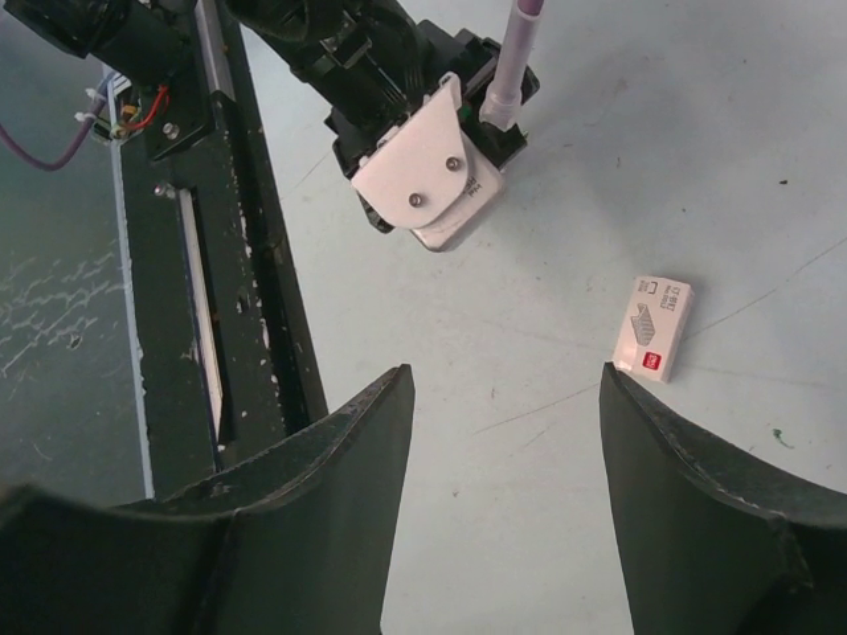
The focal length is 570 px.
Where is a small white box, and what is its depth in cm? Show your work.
Position in the image: (659, 307)
Edges: (623, 318), (680, 335)
Span in the image = √((680 - 623)² + (335 - 318)²) = 59 px
Real span ≈ 3.2 cm
Distance = focal length · real span / span in the image = 570 · 3.2 / 59 = 30.9 cm
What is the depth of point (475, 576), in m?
0.32
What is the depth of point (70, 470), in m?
0.45
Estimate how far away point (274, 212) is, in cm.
45.5
